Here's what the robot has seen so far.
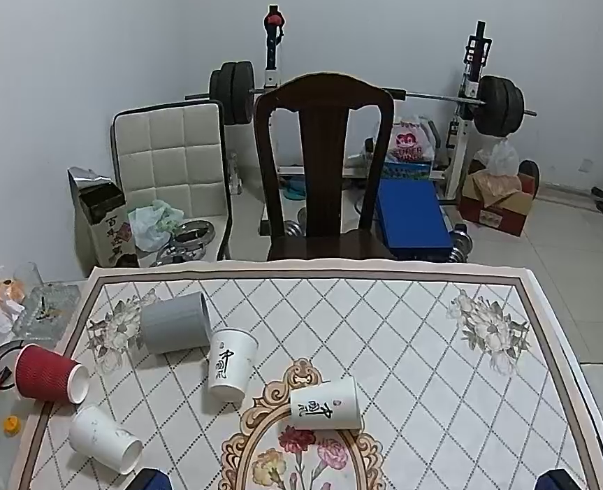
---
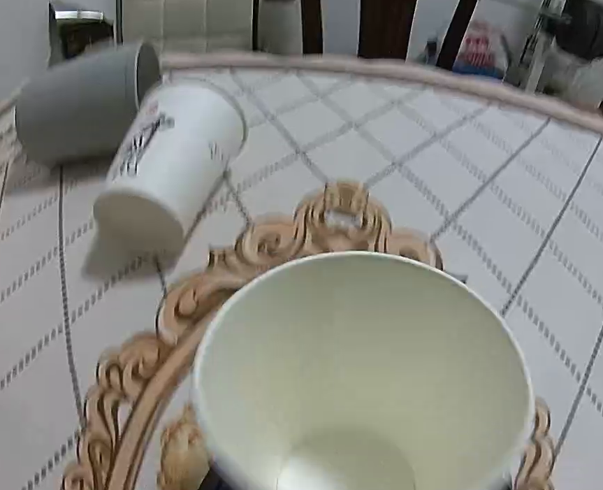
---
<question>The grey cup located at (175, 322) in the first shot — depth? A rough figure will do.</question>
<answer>Approximately 0.6 m.</answer>
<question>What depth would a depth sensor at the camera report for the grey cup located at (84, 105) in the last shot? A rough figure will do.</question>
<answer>Approximately 0.3 m.</answer>
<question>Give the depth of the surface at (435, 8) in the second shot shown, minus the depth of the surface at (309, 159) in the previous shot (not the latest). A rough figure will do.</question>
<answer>0.4 m.</answer>
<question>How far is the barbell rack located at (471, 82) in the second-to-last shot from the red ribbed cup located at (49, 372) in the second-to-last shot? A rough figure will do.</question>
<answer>Approximately 2.2 m.</answer>
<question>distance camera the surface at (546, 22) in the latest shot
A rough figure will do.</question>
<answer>Approximately 1.5 m.</answer>
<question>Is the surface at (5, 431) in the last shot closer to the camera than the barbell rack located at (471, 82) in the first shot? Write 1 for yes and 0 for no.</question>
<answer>1</answer>
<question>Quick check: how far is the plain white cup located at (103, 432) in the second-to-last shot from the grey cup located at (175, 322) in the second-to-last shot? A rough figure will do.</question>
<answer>Approximately 0.2 m.</answer>
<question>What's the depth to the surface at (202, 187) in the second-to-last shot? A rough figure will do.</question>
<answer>Approximately 1.5 m.</answer>
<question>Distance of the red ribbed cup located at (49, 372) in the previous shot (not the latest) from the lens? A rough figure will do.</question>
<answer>Approximately 0.6 m.</answer>
